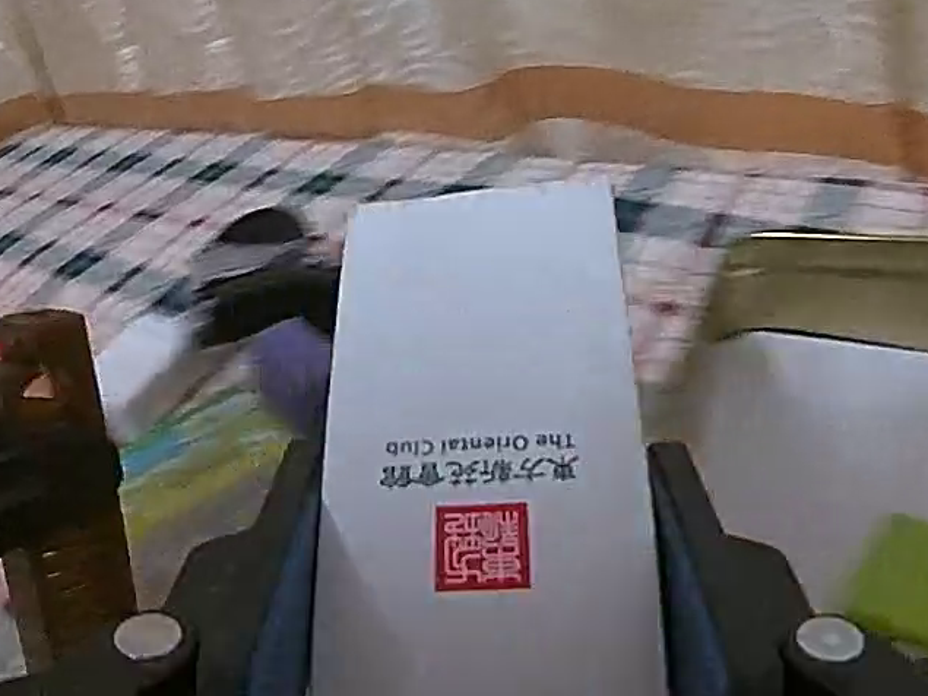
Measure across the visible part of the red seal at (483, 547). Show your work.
Real size ≈ 1.1 cm
Edges: (434, 549), (529, 546)
Apparent size = √((529 − 434)² + (549 − 546)²) = 95 px
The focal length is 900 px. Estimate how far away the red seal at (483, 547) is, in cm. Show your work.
Distance from the camera = focal length × real size / apparent size = 900 × 1.1 / 95 = 10.4 cm
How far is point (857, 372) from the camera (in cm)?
25.8
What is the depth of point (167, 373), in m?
0.309
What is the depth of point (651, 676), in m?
0.090
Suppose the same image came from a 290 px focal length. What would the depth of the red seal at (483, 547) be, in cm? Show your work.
Distance from the camera = focal length × real size / apparent size = 290 × 1.1 / 95 = 3.4 cm
